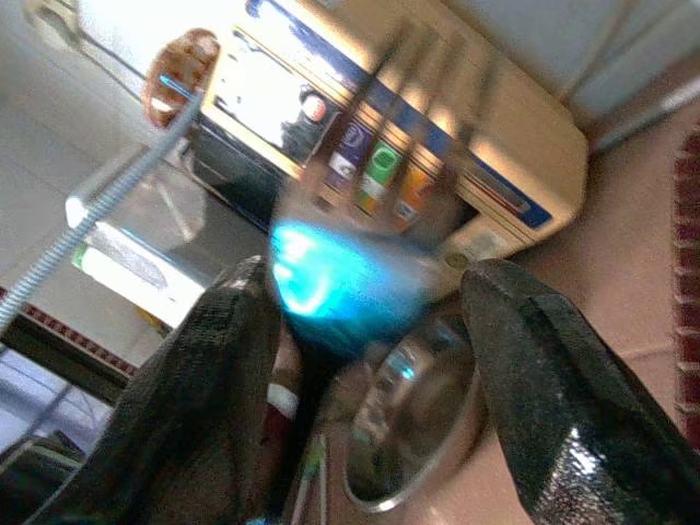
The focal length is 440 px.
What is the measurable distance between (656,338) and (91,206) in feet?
1.472

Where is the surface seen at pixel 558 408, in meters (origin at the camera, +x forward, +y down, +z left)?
(0.062, 0.022, -0.030)

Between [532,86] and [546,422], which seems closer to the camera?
[546,422]

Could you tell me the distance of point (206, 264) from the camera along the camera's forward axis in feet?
1.401

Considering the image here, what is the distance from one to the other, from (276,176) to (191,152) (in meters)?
0.098

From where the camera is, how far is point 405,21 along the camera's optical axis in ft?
0.984

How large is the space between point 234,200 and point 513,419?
16.22 inches

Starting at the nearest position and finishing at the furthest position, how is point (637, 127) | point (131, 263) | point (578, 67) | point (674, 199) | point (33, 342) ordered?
point (674, 199), point (637, 127), point (578, 67), point (131, 263), point (33, 342)

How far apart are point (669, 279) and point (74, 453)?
0.451m

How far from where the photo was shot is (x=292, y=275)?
0.080 metres

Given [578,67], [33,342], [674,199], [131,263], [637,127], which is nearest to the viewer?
[674,199]

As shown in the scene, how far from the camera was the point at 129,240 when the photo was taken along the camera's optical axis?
0.424 meters

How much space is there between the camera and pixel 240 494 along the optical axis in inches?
2.70

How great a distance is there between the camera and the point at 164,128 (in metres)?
0.465

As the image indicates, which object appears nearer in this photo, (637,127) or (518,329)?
(518,329)

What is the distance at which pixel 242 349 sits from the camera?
68 mm

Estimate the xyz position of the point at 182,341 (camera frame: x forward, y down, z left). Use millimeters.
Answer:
(67, 13, 25)

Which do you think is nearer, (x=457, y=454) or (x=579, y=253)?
(x=457, y=454)

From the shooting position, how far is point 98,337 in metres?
0.770

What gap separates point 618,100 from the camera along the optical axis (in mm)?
378

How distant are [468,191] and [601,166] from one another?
122 mm

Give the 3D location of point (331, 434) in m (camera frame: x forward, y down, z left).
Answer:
(0.495, 0.202, 0.017)
